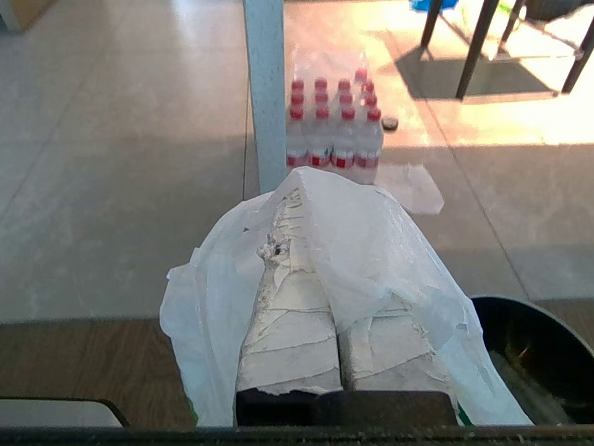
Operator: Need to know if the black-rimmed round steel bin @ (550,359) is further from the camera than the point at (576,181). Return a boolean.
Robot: false
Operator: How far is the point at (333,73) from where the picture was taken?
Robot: 1.10 metres
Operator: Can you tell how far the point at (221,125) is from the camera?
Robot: 1.27 metres
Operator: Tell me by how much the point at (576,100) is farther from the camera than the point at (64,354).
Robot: 0.70 metres
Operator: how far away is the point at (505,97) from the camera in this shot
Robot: 1.44 metres
